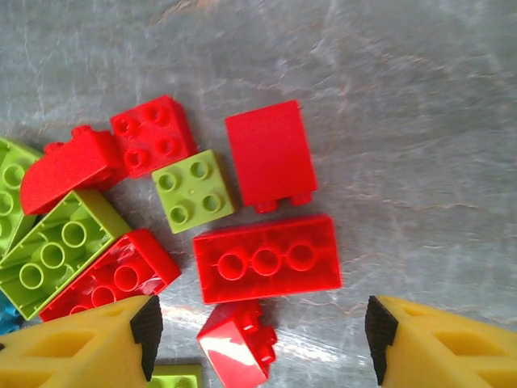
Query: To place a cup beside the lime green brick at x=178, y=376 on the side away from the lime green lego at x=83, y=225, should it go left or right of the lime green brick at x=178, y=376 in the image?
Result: right
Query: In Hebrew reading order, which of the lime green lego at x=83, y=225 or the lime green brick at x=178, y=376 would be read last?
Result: the lime green lego
